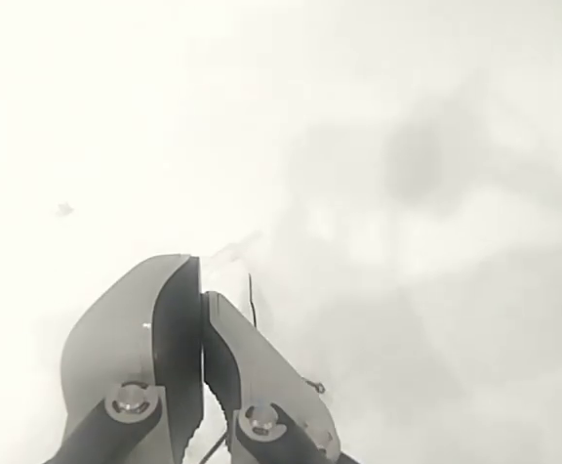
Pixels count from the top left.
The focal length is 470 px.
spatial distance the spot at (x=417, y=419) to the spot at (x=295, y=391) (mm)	177
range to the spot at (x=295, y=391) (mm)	93
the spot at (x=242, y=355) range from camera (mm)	99
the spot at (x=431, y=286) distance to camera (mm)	249
